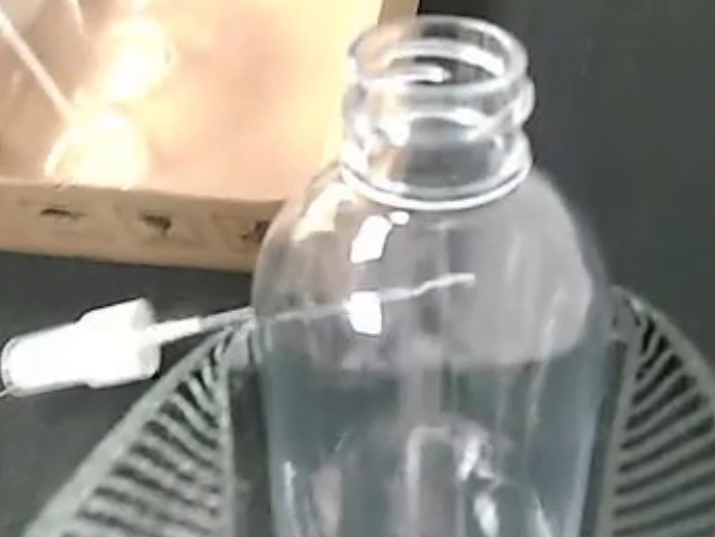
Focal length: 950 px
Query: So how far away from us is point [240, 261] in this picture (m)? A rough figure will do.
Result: Roughly 0.31 meters.
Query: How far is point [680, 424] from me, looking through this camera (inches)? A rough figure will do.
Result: Roughly 4 inches.
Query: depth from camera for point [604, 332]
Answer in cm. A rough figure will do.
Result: Roughly 11 centimeters.
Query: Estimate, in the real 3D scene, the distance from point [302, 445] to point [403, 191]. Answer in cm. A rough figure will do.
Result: Roughly 3 centimeters.
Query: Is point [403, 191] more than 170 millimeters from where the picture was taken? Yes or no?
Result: No.
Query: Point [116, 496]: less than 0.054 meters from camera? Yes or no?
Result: No.
